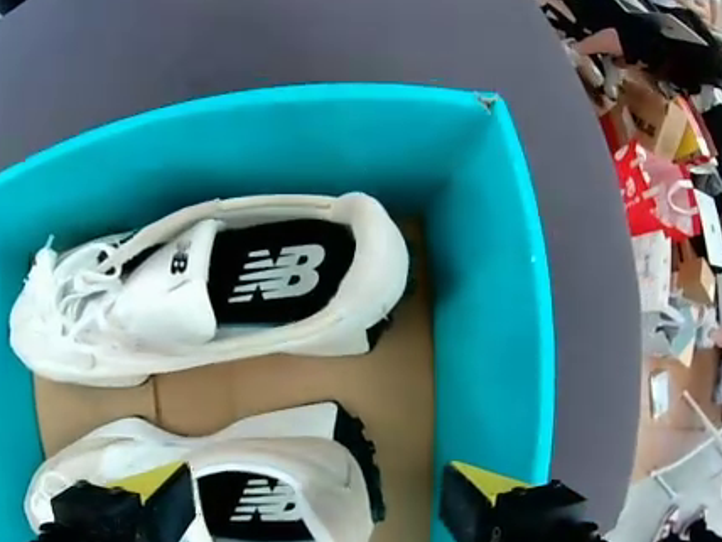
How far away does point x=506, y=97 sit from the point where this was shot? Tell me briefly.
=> 0.305m.
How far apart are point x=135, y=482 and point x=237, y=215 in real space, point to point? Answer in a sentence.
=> The distance is about 0.134m.
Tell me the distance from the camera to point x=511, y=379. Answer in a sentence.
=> I'd say 0.139m.
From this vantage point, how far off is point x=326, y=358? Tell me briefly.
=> Depth: 0.241m.
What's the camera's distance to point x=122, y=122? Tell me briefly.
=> Roughly 0.122m.
